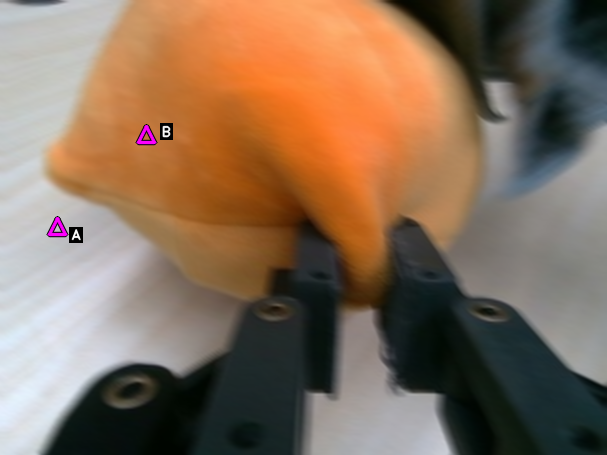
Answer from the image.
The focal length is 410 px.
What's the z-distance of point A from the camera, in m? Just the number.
0.182

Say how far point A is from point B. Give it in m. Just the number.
0.111

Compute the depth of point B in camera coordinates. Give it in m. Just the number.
0.098

